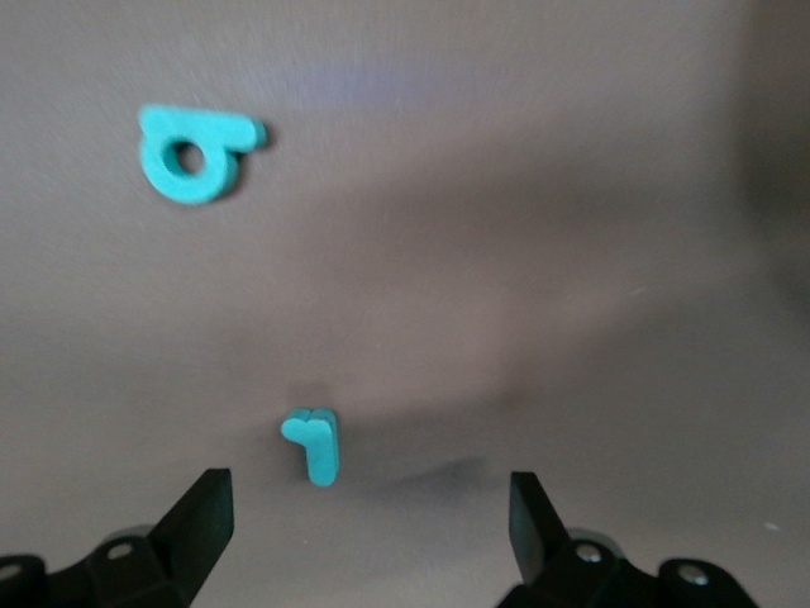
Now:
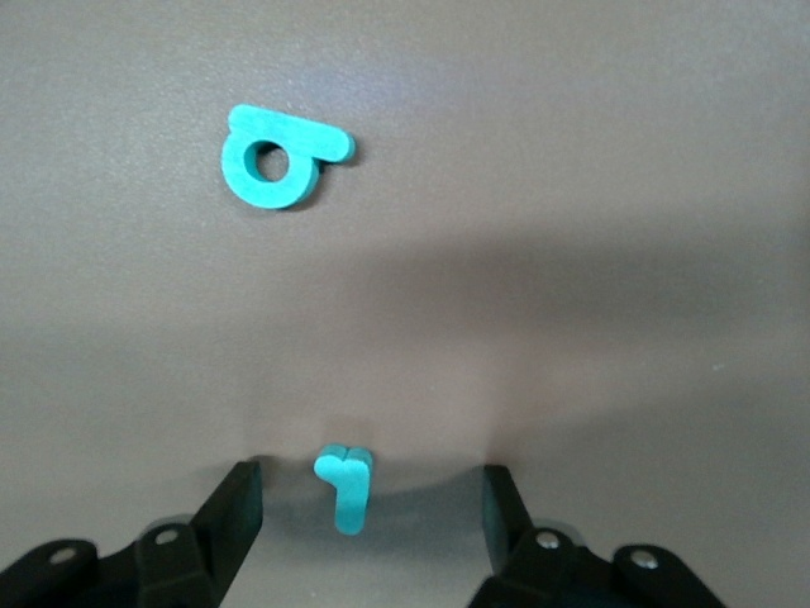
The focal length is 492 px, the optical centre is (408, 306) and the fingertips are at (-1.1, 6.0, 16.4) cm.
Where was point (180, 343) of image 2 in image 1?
[144, 337]
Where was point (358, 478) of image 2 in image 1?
[325, 436]
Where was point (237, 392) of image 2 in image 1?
[200, 374]
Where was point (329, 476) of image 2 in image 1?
[296, 437]
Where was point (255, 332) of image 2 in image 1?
[209, 318]
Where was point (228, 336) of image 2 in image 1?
[186, 324]
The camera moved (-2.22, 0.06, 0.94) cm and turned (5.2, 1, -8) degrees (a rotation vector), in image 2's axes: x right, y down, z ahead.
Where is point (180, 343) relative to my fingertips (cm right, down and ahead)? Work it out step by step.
In image 1: (144, 337)
Lens distortion: small
With the camera's turn undone = (144, 337) rotated by (-5.2, -1, 8) degrees = (126, 344)
Disparity in x = 126 - 180 = -54 px
Pixels from centre = 126 - 408 = -282 px
Depth = (focal length · move right - pixels from centre · move ahead) / disparity = (492 · (-2.22) - (-282) · 0.94) / (-54) = (-1092.24 - (-265.08)) / (-54) = -827.16 / (-54) = 15.3 cm
Right of the camera = (x - centre x) · depth / focal length = (180 - 408) · 15.3 / 492 = -7.1 cm
Down from the camera = (y - centre y) · depth / focal length = (343 - 306) · 15.3 / 492 = 1.2 cm
Offset = (right, down, depth) - fingertips = (-7.1, 1.2, 15.3) - (-1.1, 6.0, 16.4) = (-6.0, -4.8, -1.1) cm
Between the fingers? no
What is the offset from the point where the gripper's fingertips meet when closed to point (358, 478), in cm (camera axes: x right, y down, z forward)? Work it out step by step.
In image 1: (325, 436)
Lens distortion: small
With the camera's turn undone = (325, 436) rotated by (-5.2, -1, 8) degrees = (293, 471)
Disparity in x = 293 - 358 = -65 px
Pixels from centre = 293 - 408 = -115 px
Depth = (focal length · move right - pixels from centre · move ahead) / disparity = (492 · (-2.22) - (-115) · 0.94) / (-65) = (-1092.24 - (-108.1)) / (-65) = -984.14 / (-65) = 15.1 cm
Right of the camera = (x - centre x) · depth / focal length = (358 - 408) · 15.1 / 492 = -1.5 cm
Down from the camera = (y - centre y) · depth / focal length = (478 - 306) · 15.1 / 492 = 5.3 cm
Offset = (right, down, depth) - fingertips = (-1.5, 5.3, 15.1) - (-1.1, 6.0, 16.4) = (-0.4, -0.7, -1.3) cm
Between the fingers? yes
